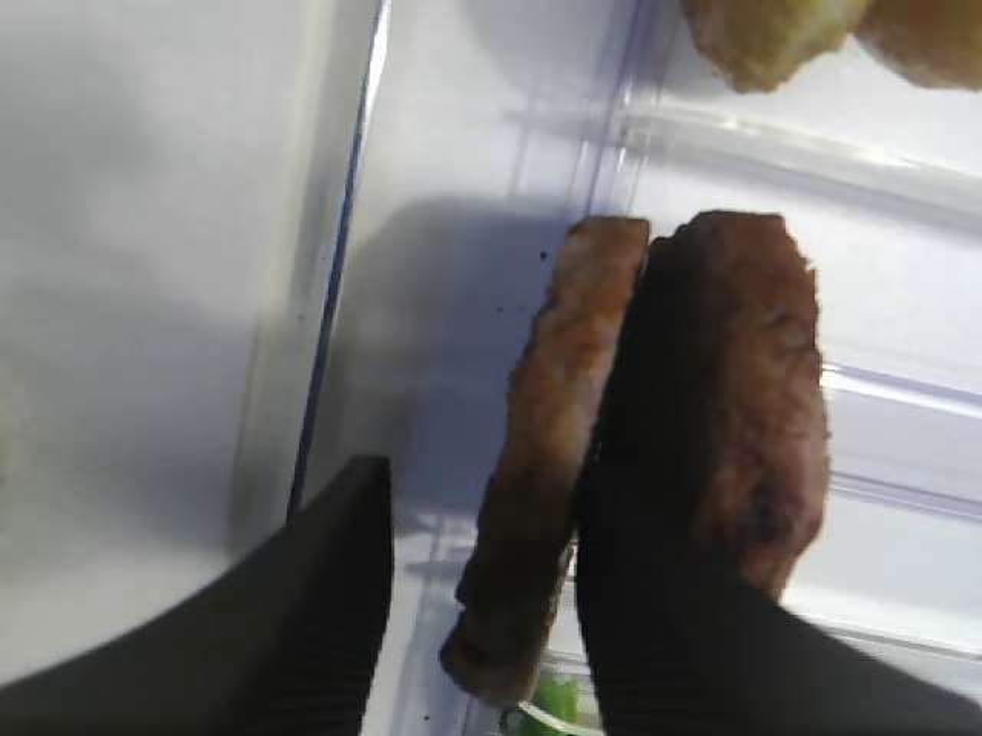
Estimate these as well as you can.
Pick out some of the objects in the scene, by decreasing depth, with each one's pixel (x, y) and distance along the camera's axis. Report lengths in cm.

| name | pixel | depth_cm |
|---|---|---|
| clear plastic container | [875, 175] | 18.6 |
| yellow fried food piece | [930, 43] | 12.1 |
| brown grilled meat piece | [510, 584] | 11.3 |
| yellow fried food piece | [755, 45] | 11.2 |
| brown grilled meat piece | [714, 400] | 11.0 |

